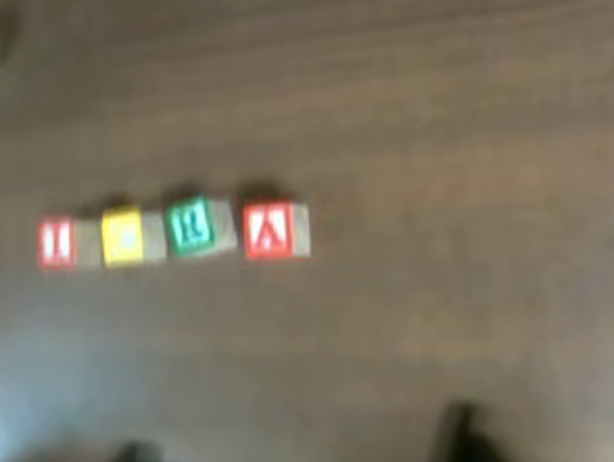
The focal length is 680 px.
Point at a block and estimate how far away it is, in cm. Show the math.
Position in the image: (276, 222)
Edges: (245, 229), (308, 229)
Size in the image = 308 - 245 = 63 px
Actual size ~ 3.7 cm
Depth = focal length * actual size / size in the image = 680 * 3.7 / 63 = 39.9 cm
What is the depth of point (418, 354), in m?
0.393
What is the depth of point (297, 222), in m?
0.402
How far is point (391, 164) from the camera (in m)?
0.401
